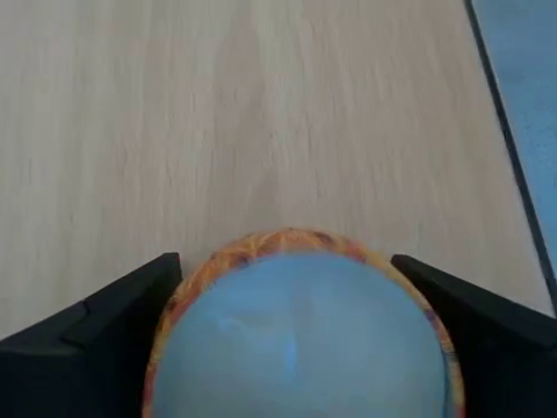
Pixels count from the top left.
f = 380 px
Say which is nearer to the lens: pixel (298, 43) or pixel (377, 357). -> Pixel (377, 357).
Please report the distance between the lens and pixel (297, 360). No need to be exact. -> 8 cm.
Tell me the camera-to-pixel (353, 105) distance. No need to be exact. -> 13 cm.
